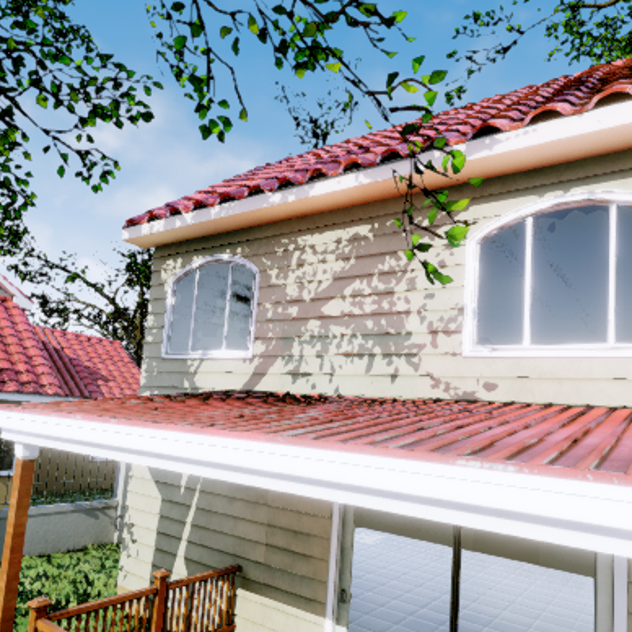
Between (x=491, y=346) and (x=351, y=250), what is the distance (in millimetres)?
2188

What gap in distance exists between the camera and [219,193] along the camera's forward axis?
8169mm

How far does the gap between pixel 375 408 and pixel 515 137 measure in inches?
119

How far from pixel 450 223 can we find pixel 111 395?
1622 centimetres

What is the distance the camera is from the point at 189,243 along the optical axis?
8.65 m

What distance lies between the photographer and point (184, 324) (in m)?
8.41

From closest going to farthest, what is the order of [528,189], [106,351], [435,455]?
[435,455] → [528,189] → [106,351]

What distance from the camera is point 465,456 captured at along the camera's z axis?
2.34 m

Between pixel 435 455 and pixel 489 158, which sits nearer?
pixel 435 455

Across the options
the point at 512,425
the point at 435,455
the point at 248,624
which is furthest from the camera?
the point at 248,624

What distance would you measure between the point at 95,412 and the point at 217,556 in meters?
3.86

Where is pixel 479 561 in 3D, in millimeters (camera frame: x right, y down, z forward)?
(3710, 5631, 11728)

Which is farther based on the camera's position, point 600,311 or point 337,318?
point 337,318

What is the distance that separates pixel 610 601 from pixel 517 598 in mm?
5485

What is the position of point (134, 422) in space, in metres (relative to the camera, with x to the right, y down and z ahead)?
(-1.32, 0.78, 3.66)

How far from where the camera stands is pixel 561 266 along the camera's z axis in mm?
5425

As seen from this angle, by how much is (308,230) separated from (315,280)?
2.46ft

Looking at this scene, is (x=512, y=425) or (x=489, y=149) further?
(x=489, y=149)

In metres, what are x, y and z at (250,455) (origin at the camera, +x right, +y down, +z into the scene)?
(-0.40, 0.83, 3.02)

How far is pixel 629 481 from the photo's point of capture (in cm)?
199

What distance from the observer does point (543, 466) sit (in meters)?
2.16

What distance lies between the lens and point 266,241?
25.2 ft

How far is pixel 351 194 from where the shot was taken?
6.63 meters
